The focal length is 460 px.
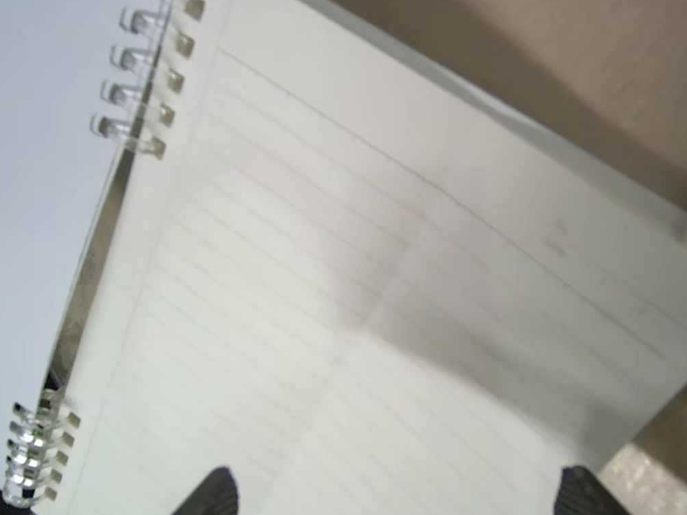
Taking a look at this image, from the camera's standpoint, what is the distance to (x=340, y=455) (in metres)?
0.141

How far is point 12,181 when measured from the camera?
146 millimetres

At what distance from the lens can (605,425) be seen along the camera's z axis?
0.338 ft

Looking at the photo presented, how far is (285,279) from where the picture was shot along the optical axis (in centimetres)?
13.1

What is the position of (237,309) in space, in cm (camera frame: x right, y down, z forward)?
(-3.0, 1.4, 14.1)

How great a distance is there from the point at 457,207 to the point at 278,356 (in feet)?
0.224

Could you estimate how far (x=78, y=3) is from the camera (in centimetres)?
12.0

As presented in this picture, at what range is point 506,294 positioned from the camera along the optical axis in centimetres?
10.6

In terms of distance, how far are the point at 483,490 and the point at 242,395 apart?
7.7cm

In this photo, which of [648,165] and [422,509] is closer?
[648,165]

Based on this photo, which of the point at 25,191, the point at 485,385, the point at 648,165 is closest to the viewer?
the point at 648,165

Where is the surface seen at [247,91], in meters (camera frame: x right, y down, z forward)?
(-0.023, -0.039, 0.118)

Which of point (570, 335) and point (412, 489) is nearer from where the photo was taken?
point (570, 335)

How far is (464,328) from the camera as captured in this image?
113mm

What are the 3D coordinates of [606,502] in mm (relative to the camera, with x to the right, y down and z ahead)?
(47, 41, 78)

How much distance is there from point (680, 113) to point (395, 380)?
0.293 feet

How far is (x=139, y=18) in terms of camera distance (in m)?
0.116

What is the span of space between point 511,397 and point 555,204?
0.156ft

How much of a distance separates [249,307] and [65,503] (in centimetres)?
13.4

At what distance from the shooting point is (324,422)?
0.459ft

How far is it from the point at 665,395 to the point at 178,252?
132 mm

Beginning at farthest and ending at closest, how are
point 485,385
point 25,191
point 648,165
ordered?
point 25,191 > point 485,385 > point 648,165
